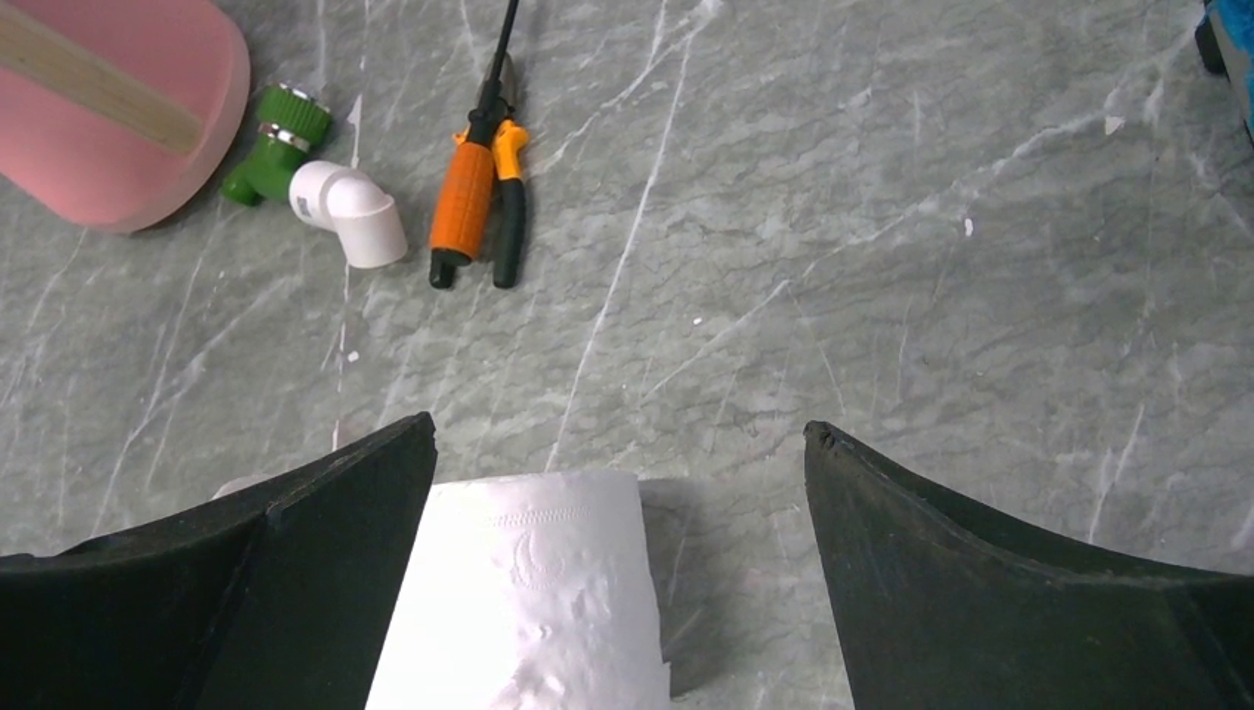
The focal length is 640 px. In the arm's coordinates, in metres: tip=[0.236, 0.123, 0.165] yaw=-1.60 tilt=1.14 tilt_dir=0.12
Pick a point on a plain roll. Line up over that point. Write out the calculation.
Plain roll: at (524, 617)
Spot straight below the gripper: (737, 473)
Gap right in the image ≈ -0.051 m
Gap up in the image ≈ -0.050 m
Image right, in the arm's axes = (cos(yaw), sin(yaw)) = (cos(-1.60), sin(-1.60)) = (-0.029, -1.000)
Image up, in the arm's axes = (-sin(yaw), cos(yaw)) = (1.000, -0.029)
Move = gap right * image right + gap up * image up = -0.051 * (-0.029, -1.000) + (-0.050) * (1.000, -0.029) = (-0.049, 0.052) m
New position = tip + move = (0.236, 0.123) + (-0.049, 0.052) = (0.187, 0.175) m
Length of the move = sqrt((-0.049)^2 + 0.052^2) = 0.071 m
Lined up to begin with (within 0.02 m)? 0.071 >= 0.02, so no
